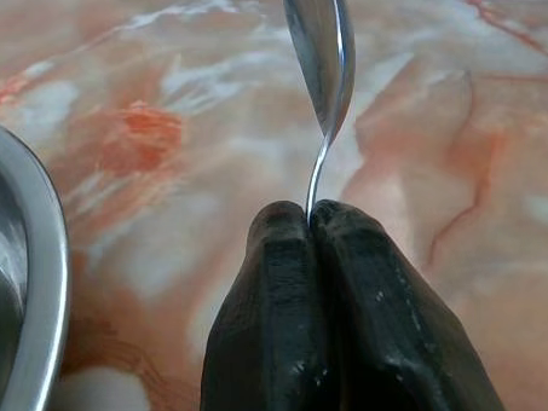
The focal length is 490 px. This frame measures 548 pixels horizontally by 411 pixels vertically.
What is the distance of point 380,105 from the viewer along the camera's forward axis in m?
0.19

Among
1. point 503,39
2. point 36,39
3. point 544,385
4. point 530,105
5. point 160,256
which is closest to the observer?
point 544,385

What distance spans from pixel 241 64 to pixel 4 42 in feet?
0.44

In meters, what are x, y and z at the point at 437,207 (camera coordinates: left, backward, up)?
(-0.050, -0.153, 0.000)

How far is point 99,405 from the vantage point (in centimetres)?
12.1

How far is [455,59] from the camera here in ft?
0.67

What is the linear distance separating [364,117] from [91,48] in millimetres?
143

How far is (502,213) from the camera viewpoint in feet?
0.49

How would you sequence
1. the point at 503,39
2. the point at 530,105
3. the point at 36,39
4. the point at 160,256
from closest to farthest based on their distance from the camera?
the point at 160,256 < the point at 530,105 < the point at 503,39 < the point at 36,39

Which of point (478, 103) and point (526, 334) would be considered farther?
point (478, 103)

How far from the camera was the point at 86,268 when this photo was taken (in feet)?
0.49

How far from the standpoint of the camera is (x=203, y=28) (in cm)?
23.9

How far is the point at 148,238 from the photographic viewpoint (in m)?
0.15

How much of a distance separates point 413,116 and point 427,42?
0.05 metres

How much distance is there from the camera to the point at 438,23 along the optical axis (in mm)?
224

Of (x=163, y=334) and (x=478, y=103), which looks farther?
(x=478, y=103)

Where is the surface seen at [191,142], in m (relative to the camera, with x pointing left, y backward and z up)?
(0.032, -0.183, 0.024)

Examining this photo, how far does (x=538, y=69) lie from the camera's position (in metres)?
0.20

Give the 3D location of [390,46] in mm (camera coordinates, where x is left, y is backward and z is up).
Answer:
(-51, -214, 71)

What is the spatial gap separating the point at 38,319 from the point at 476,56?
192mm

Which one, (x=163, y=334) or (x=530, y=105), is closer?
(x=163, y=334)

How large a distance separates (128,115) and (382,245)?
0.15 meters

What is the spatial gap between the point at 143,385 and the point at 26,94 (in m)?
0.15
